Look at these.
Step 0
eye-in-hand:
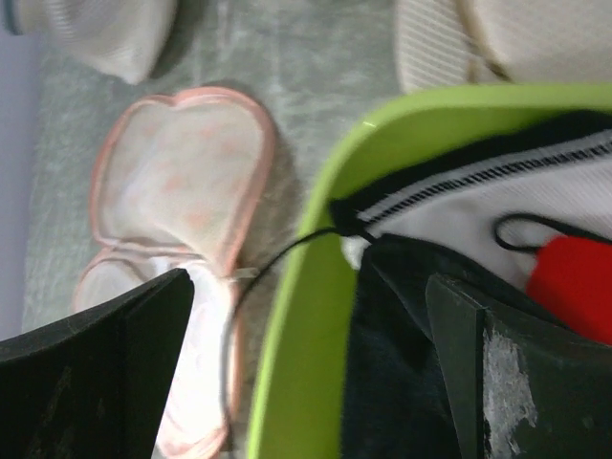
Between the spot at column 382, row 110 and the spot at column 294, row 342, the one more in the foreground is the spot at column 382, row 110.
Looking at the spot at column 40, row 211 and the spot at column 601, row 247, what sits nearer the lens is the spot at column 601, row 247.
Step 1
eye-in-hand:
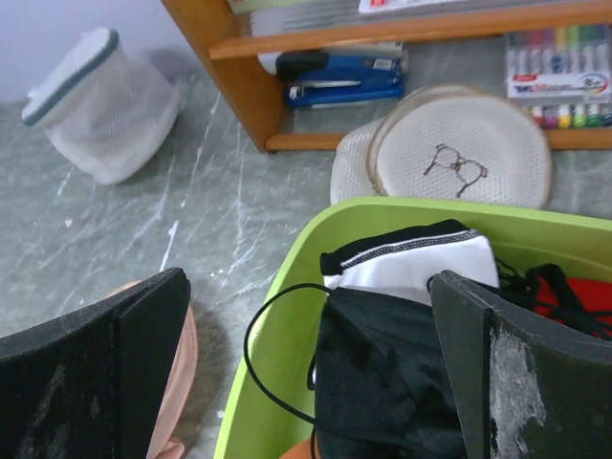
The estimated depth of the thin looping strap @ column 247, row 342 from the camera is 32.1 cm.
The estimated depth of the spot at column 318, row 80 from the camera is 49.0 cm.
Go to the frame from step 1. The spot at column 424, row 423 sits 25.5 cm from the camera.
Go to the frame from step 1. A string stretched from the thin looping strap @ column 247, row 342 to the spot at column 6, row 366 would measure 26.2 cm.
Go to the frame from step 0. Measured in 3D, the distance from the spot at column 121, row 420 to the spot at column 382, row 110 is 14.3 cm.
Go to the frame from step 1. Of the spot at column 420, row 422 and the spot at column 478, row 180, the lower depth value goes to the spot at column 420, row 422.
